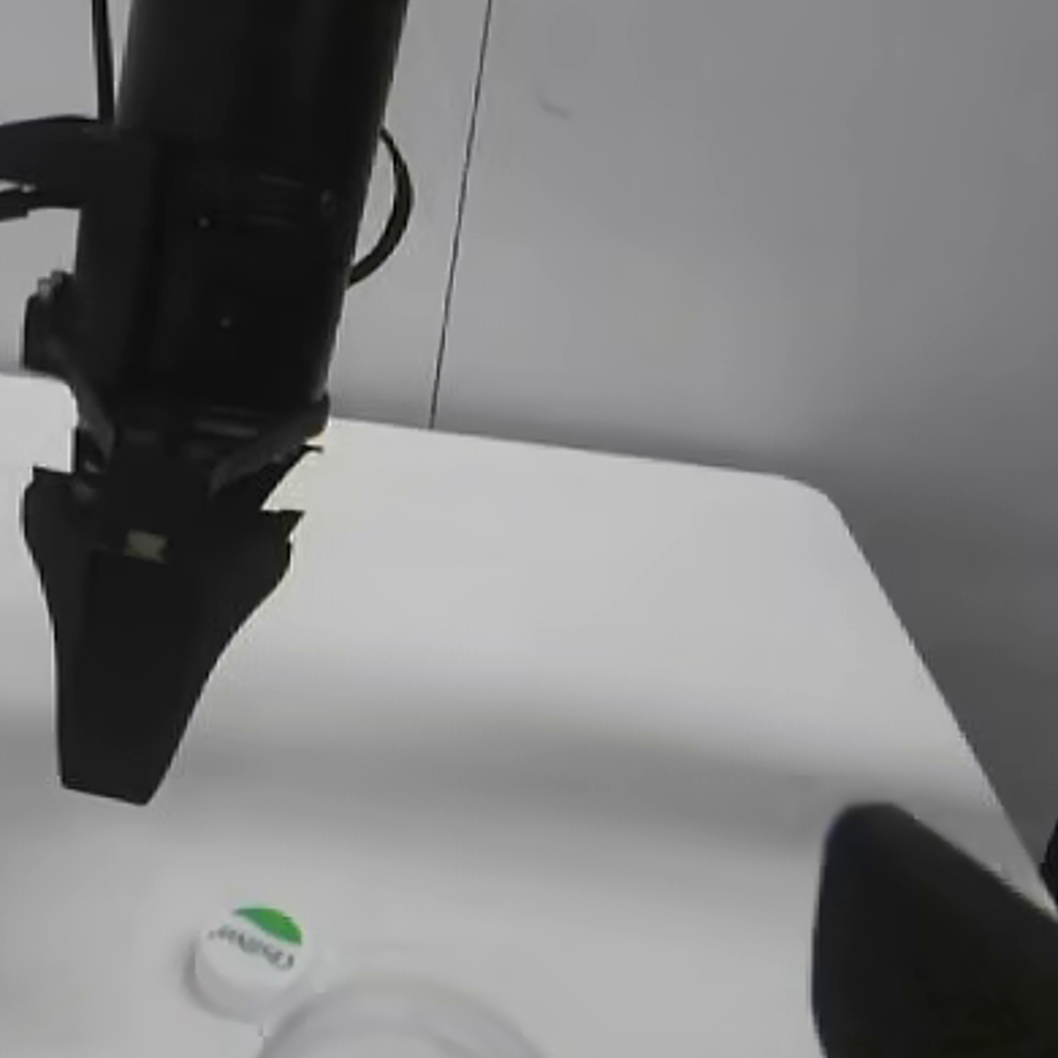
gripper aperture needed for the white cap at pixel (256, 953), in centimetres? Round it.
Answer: About 3 centimetres
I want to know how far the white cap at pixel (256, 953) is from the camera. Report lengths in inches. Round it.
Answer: About 14 inches
